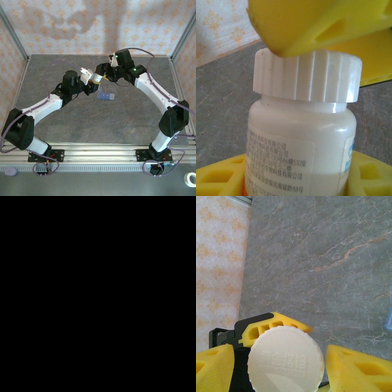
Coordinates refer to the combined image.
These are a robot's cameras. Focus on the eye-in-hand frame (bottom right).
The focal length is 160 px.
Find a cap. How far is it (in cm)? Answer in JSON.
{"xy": [285, 359], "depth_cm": 8.5}
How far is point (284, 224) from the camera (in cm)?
49.0
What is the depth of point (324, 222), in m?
0.379
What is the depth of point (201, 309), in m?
0.638
